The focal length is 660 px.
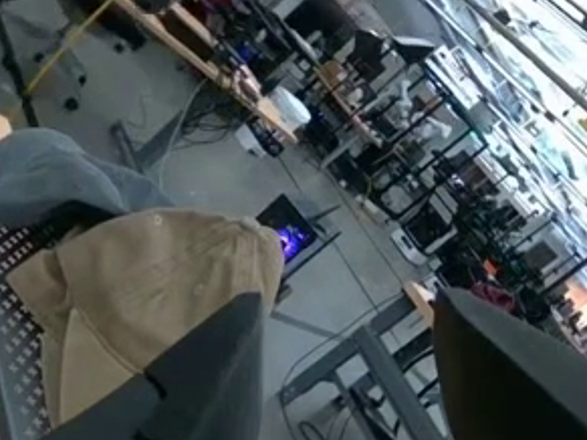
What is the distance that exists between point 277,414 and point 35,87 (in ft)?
6.305

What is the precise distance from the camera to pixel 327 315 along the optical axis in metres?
3.960

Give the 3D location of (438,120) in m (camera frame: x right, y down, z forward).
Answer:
(1.125, -0.777, 5.036)

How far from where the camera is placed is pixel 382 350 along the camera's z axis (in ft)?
9.458

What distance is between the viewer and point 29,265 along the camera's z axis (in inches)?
18.60

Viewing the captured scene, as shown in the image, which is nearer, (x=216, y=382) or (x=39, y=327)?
(x=216, y=382)

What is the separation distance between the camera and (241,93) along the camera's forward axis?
9.881ft

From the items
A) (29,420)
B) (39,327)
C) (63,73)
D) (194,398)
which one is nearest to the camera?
(194,398)

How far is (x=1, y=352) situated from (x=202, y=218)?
174mm

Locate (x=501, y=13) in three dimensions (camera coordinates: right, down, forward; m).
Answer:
(1.666, -1.662, 5.176)

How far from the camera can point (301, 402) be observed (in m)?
3.191

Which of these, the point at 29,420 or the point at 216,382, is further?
the point at 29,420

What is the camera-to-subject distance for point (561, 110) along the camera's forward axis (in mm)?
4823

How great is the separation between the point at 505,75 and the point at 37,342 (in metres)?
5.141

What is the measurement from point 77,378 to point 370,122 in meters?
4.842

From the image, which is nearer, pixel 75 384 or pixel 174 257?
pixel 75 384

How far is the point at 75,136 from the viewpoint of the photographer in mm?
3126

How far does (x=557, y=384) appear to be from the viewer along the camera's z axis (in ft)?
0.232

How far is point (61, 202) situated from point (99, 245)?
0.060 m

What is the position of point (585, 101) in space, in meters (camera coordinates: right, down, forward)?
(2.112, -0.855, 4.684)

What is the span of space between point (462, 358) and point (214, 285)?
402 mm

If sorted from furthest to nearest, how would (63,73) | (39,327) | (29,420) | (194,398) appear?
(63,73) → (39,327) → (29,420) → (194,398)

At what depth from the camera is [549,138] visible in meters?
4.824
